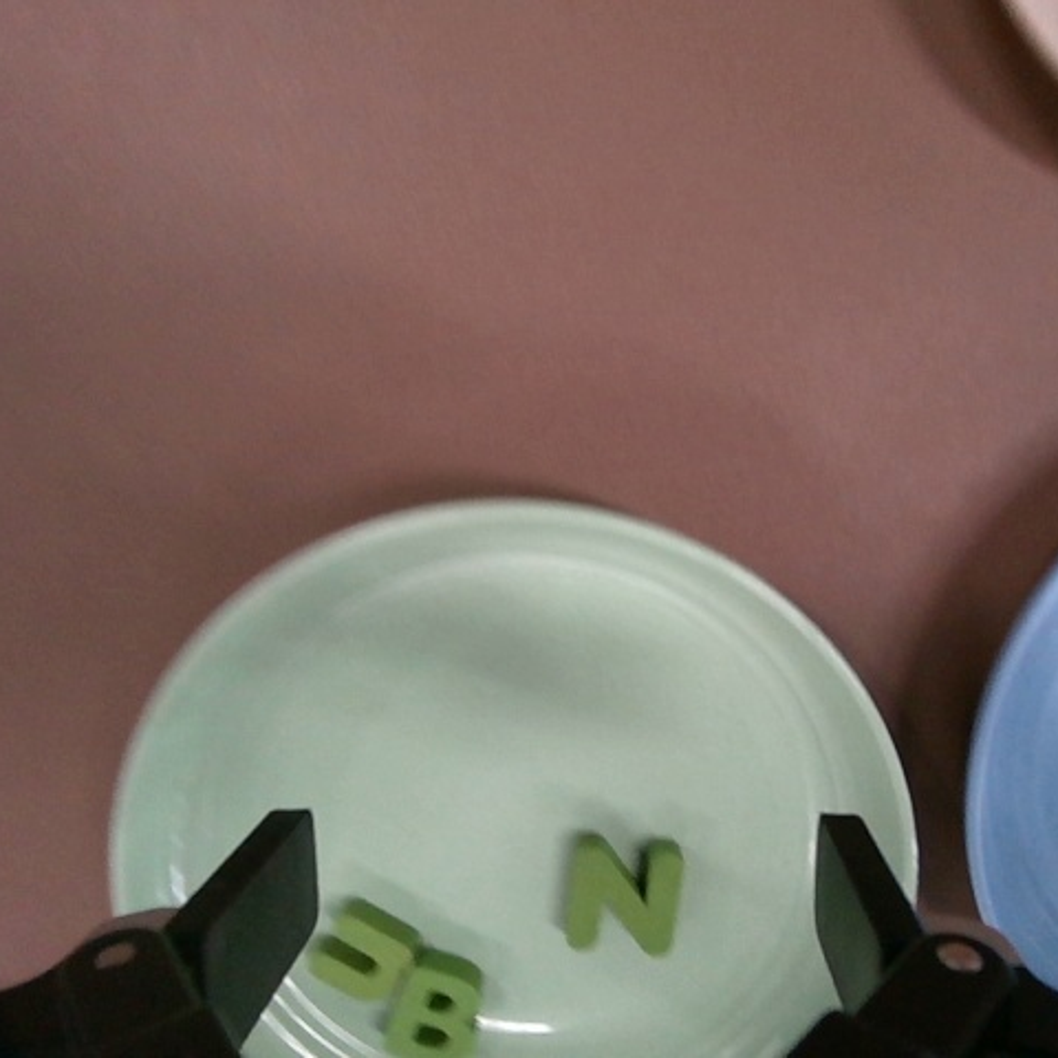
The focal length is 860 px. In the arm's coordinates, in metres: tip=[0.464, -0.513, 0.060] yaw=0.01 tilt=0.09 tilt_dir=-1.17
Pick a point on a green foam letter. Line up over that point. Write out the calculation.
Green foam letter: at (371, 948)
Going straight down, the gripper lands at: (573, 733)
Error right in the picture ≈ -0.057 m
Error up in the picture ≈ -0.059 m
Picture right, in the arm's axes = (cos(yaw), sin(yaw)) = (cos(0.01), sin(0.01)) = (1.000, 0.010)
Picture up, in the arm's axes = (-sin(yaw), cos(yaw)) = (-0.010, 1.000)
Move = error right * picture right + error up * picture up = -0.057 * (1.000, 0.010) + (-0.059) * (-0.010, 1.000) = (-0.056, -0.060) m
Goal = tip + move = (0.464, -0.513) + (-0.056, -0.060) = (0.408, -0.573) m
Distance to move = sqrt((-0.056)^2 + (-0.060)^2) = 0.082 m
Lined up to begin with (within 0.02 m)? 0.082 >= 0.02, so no
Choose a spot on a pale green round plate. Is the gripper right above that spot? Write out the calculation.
Pale green round plate: at (483, 682)
Going straight down, the gripper lands at: (573, 733)
Error right in the picture ≈ -0.023 m
Error up in the picture ≈ 0.015 m
Picture right, in the arm's axes = (cos(yaw), sin(yaw)) = (cos(0.01), sin(0.01)) = (1.000, 0.010)
Picture up, in the arm's axes = (-sin(yaw), cos(yaw)) = (-0.010, 1.000)
Move = error right * picture right + error up * picture up = -0.023 * (1.000, 0.010) + 0.015 * (-0.010, 1.000) = (-0.023, 0.015) m
Goal = tip + move = (0.464, -0.513) + (-0.023, 0.015) = (0.441, -0.498) m
Distance to move = sqrt((-0.023)^2 + 0.015^2) = 0.027 m
Lined up (within 0.02 m)? 0.027 >= 0.02, so no
